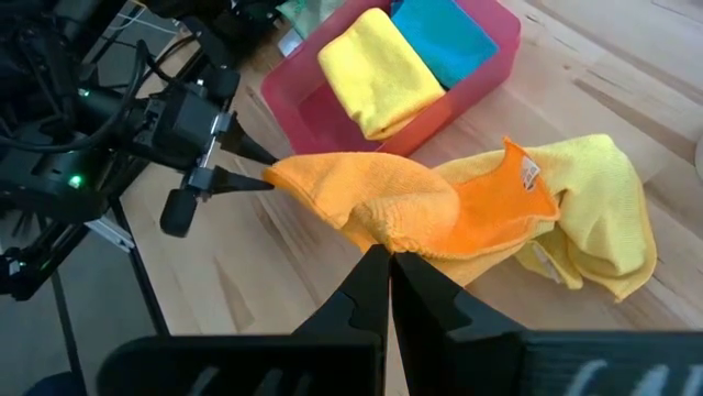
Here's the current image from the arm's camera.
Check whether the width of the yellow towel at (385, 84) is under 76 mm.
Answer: Nope
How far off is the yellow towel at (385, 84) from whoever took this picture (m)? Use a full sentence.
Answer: In this image, the depth of the yellow towel at (385, 84) is roughly 0.39 m.
